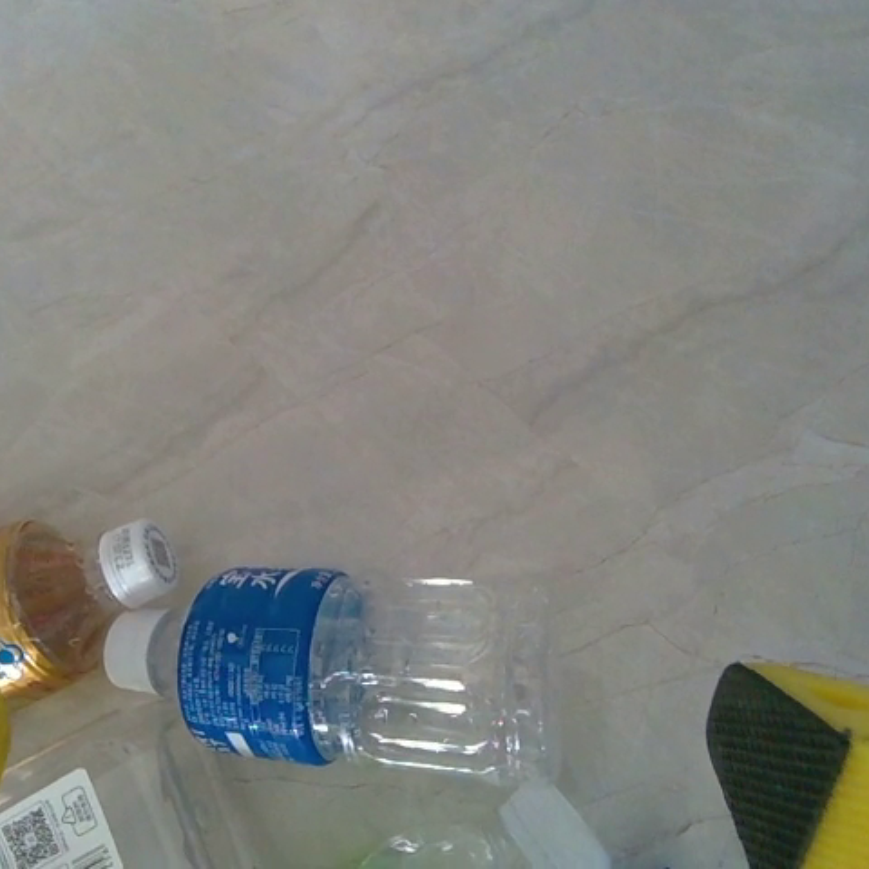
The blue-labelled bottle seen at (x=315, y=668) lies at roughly 21.7 centimetres from the camera.
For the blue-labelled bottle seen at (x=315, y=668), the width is 6.0 centimetres.
